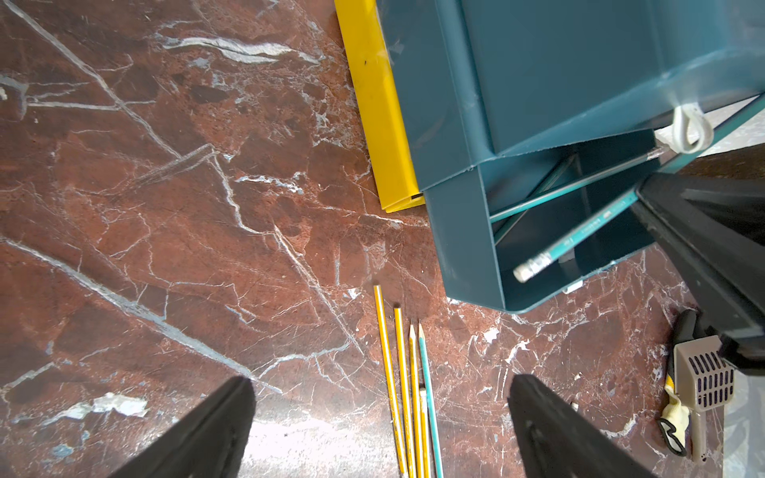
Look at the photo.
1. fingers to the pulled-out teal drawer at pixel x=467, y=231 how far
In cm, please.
10.3 centimetres
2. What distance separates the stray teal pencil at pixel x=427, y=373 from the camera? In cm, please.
27.7 centimetres
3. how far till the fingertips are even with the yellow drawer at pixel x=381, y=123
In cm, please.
17.4 centimetres
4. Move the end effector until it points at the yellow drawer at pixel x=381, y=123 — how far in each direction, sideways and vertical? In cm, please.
right by 0.1 centimetres, up by 6.7 centimetres
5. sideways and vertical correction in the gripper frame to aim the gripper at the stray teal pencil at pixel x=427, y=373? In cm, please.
right by 4.8 centimetres, down by 15.4 centimetres
